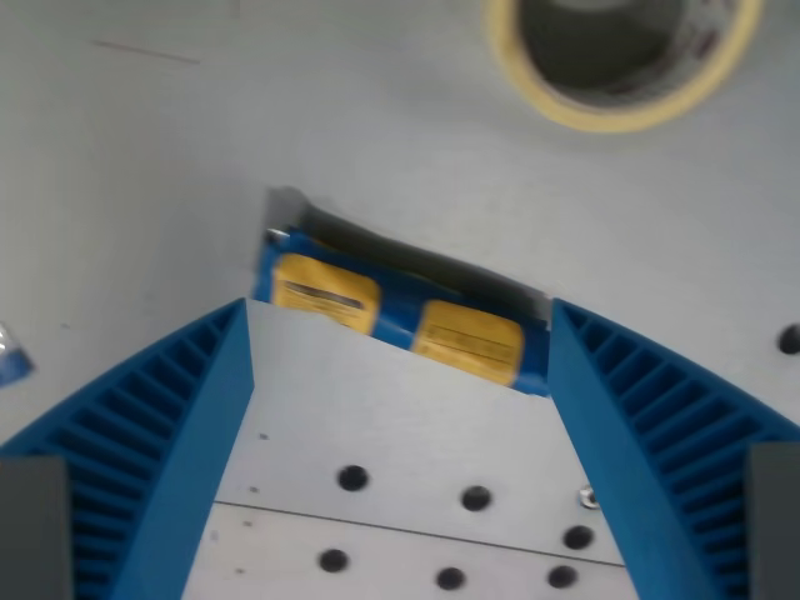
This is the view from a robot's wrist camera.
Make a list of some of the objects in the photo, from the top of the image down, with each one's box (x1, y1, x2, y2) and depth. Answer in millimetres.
- masking tape roll: [486, 0, 762, 132]; 288 mm
- blue and yellow battery: [254, 230, 549, 395]; 348 mm
- blue plastic part: [0, 349, 32, 388]; 386 mm
- silver metal screw: [579, 485, 600, 510]; 427 mm

